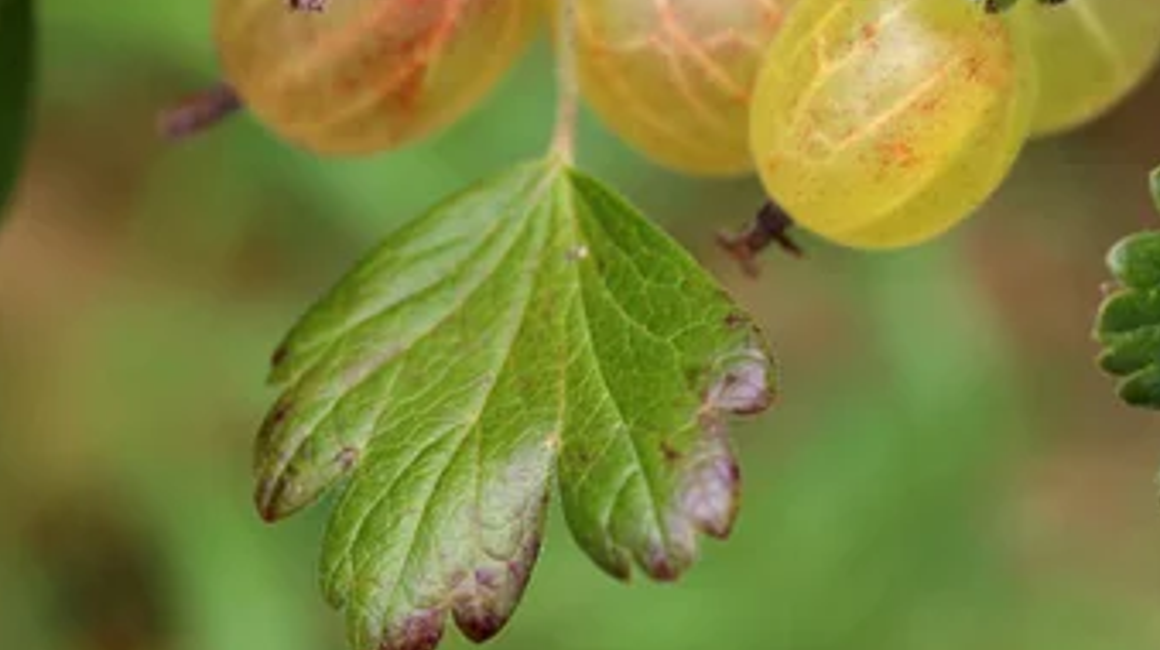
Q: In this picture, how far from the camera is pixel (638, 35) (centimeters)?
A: 21.5
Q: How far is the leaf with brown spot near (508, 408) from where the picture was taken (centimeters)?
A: 20.6
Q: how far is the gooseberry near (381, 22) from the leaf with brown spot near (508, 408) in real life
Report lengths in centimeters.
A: 2.8
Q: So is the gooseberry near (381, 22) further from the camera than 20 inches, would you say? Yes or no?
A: No.
